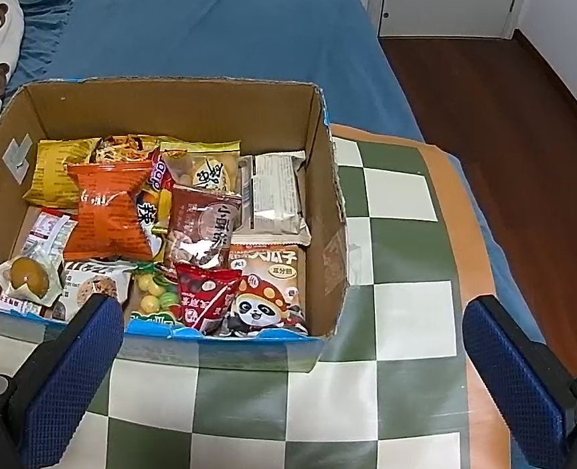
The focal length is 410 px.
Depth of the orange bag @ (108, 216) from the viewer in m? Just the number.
0.338

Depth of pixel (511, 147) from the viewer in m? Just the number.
1.512

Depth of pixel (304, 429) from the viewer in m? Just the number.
0.332

